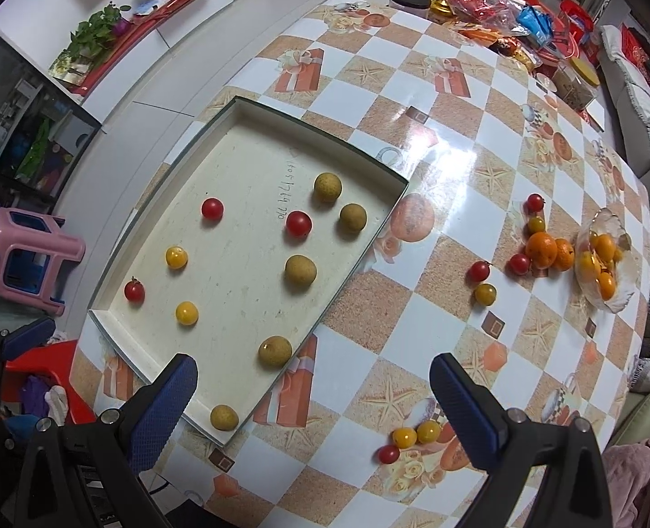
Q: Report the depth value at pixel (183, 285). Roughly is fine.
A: Approximately 25 cm.
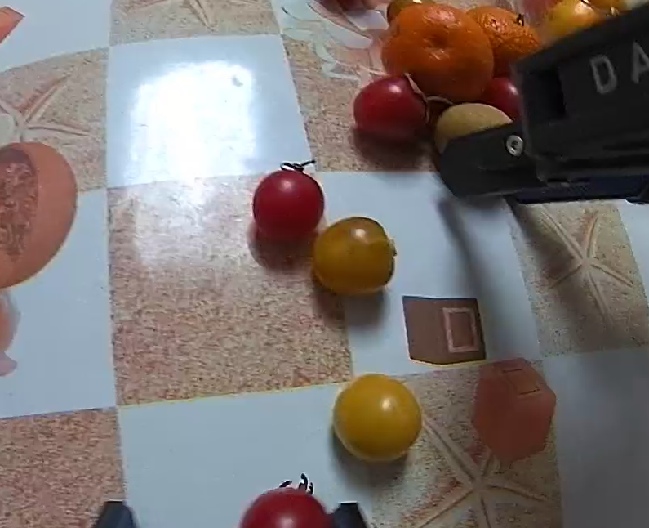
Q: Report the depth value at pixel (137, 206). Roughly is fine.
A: Approximately 14 cm.
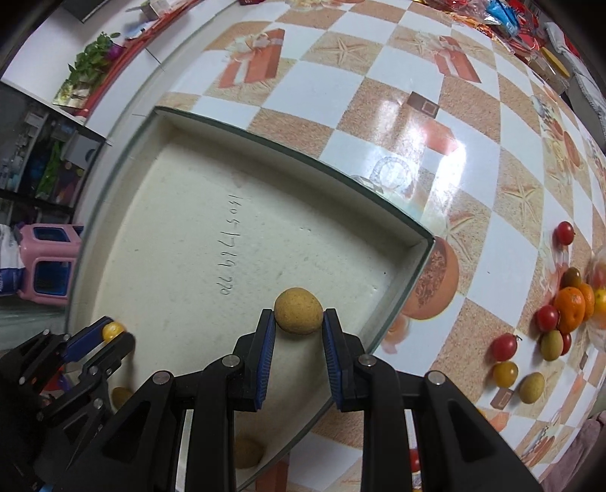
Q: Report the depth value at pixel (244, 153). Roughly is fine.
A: Approximately 14 cm.
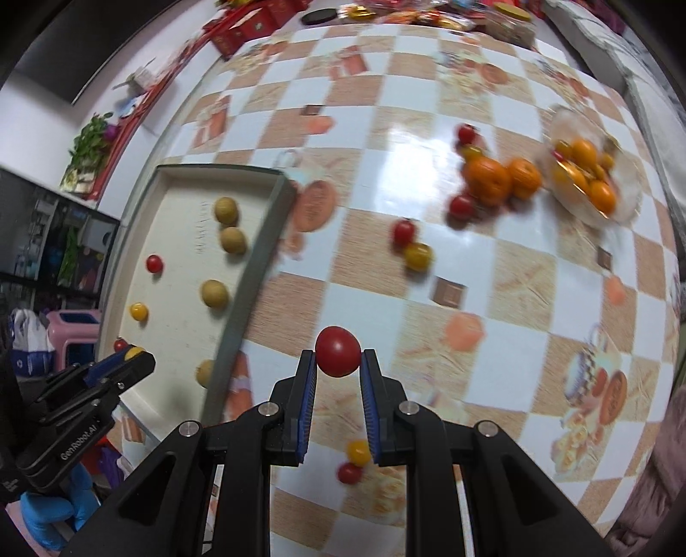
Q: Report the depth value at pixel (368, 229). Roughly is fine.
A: Approximately 21 cm.
